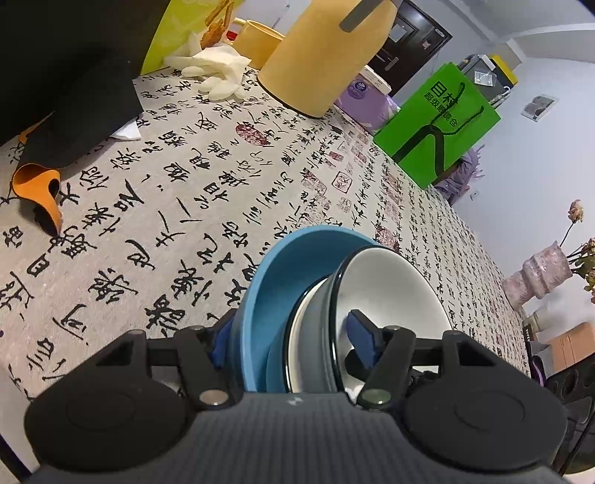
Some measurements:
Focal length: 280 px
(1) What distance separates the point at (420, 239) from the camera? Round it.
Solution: about 17 inches
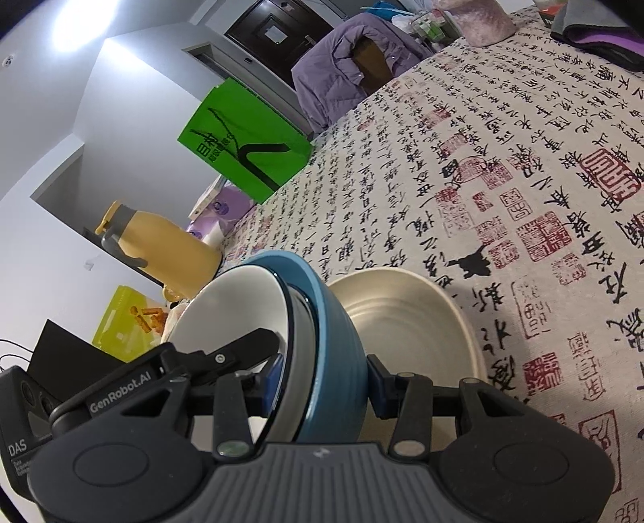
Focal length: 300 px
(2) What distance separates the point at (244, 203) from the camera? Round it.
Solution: about 30 inches
